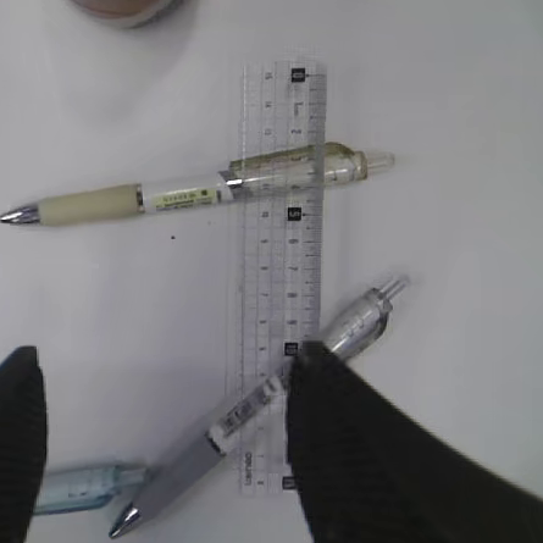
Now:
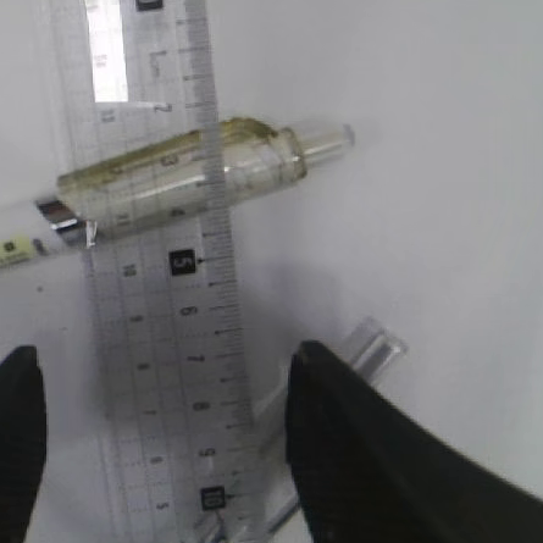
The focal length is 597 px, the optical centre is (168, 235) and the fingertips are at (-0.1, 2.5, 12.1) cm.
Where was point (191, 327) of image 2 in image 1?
[293, 250]
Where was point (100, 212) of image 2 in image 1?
[253, 182]
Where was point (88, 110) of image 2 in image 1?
[257, 128]
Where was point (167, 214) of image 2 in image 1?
[290, 187]
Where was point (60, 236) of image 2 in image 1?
[231, 190]
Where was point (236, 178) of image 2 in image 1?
[329, 174]
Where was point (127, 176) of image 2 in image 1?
[272, 164]
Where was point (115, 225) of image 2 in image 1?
[261, 189]
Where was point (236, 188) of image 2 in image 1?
[328, 179]
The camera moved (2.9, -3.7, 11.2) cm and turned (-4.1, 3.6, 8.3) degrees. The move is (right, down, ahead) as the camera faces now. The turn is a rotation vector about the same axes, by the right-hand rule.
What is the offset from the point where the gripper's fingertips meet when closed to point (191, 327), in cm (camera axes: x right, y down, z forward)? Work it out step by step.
Match in image 1: (293, 250)
Lens distortion: small
Corrected for the turn = (293, 250) rotated by (4.1, -3.6, -8.3) degrees = (252, 192)
Disparity in y = 192 - 327 = -135 px
Pixels from centre = 192 - 235 = -43 px
Depth = (focal length · move down - pixels from centre · move ahead) / disparity = (597 · (-3.7) - (-43) · 11.2) / (-135) = (-2208.9 - (-481.6)) / (-135) = -1727.3 / (-135) = 12.8 cm
Right of the camera = (x - centre x) · depth / focal length = (191 - 168) · 12.8 / 597 = 0.5 cm
Down from the camera = (y - centre y) · depth / focal length = (327 - 235) · 12.8 / 597 = 2.0 cm
Offset = (right, down, depth) - fingertips = (0.5, 2.0, 12.8) - (-0.1, 2.5, 12.1) = (0.6, -0.5, 0.7) cm
Would closing now pinch that exact spot? maybe
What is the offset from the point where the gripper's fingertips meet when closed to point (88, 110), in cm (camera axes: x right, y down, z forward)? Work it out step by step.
Match in image 1: (257, 128)
Lens distortion: small
Corrected for the turn = (257, 128) rotated by (4.1, -3.6, -8.3) degrees = (201, 75)
Disparity in x = 201 - 88 = 113 px
Pixels from centre = 201 - 168 = 33 px
Depth = (focal length · move right - pixels from centre · move ahead) / disparity = (597 · 2.9 - 33 · 11.2) / 113 = (1731.3 - 369.6) / 113 = 1361.7 / 113 = 12.1 cm
Right of the camera = (x - centre x) · depth / focal length = (88 - 168) · 12.1 / 597 = -1.6 cm
Down from the camera = (y - centre y) · depth / focal length = (110 - 235) · 12.1 / 597 = -2.5 cm
Offset = (right, down, depth) - fingertips = (-1.6, -2.5, 12.1) - (-0.1, 2.5, 12.1) = (-1.5, -5.0, 0.0) cm
Would closing now pinch that exact spot? no
